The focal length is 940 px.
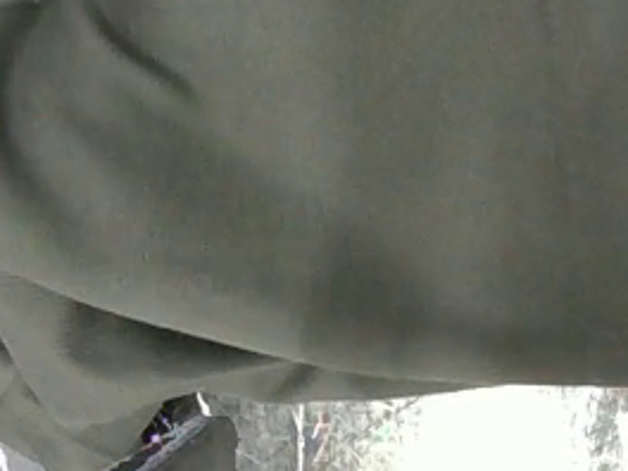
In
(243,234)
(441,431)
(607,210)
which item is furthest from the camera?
(441,431)

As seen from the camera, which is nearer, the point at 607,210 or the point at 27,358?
the point at 607,210

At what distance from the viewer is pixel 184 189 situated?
0.202m

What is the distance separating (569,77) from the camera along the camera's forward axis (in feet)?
0.576

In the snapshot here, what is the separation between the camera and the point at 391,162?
187mm

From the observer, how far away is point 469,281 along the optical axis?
0.605 ft

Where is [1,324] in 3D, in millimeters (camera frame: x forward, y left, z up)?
(221, 68, -20)

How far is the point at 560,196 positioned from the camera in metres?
0.178

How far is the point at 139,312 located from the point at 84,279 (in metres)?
0.013

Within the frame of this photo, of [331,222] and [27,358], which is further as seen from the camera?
[27,358]

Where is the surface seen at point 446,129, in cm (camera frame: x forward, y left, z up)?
(18.3, -2.6, 2.1)

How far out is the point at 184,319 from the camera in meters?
0.202

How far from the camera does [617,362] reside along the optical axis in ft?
0.581

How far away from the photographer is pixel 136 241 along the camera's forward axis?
0.666 feet

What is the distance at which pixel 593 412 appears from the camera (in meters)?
0.199

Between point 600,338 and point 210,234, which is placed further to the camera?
point 210,234

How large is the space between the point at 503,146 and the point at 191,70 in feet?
0.216

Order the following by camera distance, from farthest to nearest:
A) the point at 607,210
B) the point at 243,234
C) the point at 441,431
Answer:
1. the point at 441,431
2. the point at 243,234
3. the point at 607,210

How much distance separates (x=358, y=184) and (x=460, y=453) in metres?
0.072

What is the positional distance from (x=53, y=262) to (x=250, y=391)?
49 millimetres

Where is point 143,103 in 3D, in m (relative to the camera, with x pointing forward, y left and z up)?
(0.204, 0.034, 0.027)

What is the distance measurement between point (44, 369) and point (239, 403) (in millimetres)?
52

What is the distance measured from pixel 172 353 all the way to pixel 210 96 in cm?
5.6
